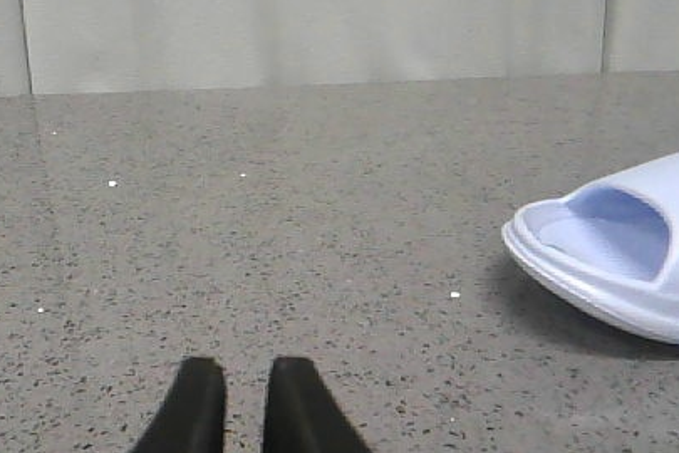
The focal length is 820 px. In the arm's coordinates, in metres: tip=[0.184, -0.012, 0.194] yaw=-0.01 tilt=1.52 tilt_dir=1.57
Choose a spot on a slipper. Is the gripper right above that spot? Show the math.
Slipper: at (666, 247)
Where the gripper would land: below the picture
Error right in the picture ≈ 0.151 m
Error up in the picture ≈ 0.173 m
Picture right, in the arm's axes = (cos(yaw), sin(yaw)) = (cos(-0.01), sin(-0.01)) = (1.000, -0.010)
Picture up, in the arm's axes = (-sin(yaw), cos(yaw)) = (0.010, 1.000)
Move = error right × picture right + error up × picture up = 0.151 × (1.000, -0.010) + 0.173 × (0.010, 1.000) = (0.153, 0.171) m
New position = tip + move = (0.184, -0.012) + (0.153, 0.171) = (0.337, 0.159) m
Distance to move = √(0.153² + 0.171²) = 0.229 m
Lined up (within 0.02 m)? 0.229 ≥ 0.02, so no
